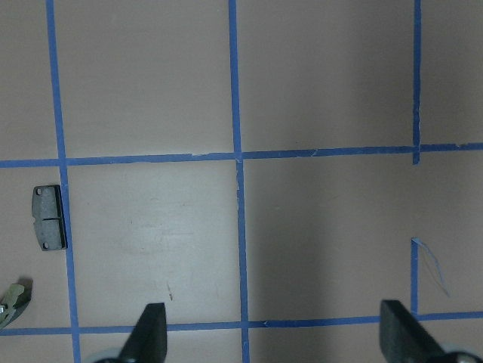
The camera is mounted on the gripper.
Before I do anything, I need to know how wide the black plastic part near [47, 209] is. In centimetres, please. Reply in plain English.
3.8 centimetres
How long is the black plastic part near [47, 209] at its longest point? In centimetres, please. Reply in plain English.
around 8.8 centimetres
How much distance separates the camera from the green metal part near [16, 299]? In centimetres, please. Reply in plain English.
Maybe 47.1 centimetres.
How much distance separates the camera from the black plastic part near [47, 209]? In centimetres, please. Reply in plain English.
Looks like 47.5 centimetres.
